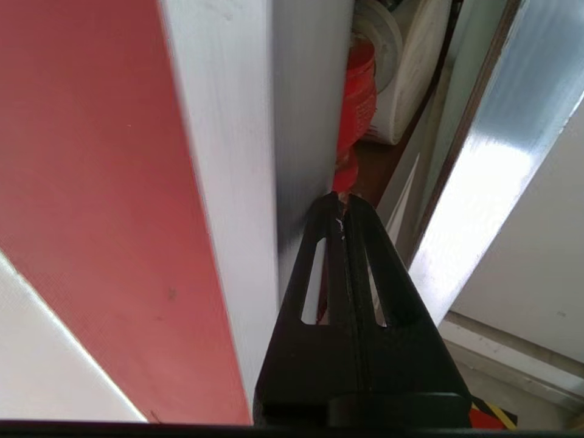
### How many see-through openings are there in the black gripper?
There are two see-through openings in the gripper.

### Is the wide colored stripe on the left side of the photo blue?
No, the stripe is red.

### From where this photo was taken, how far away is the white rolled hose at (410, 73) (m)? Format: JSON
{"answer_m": 0.502}

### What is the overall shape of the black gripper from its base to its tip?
Roughly triangular, narrowing toward the tip

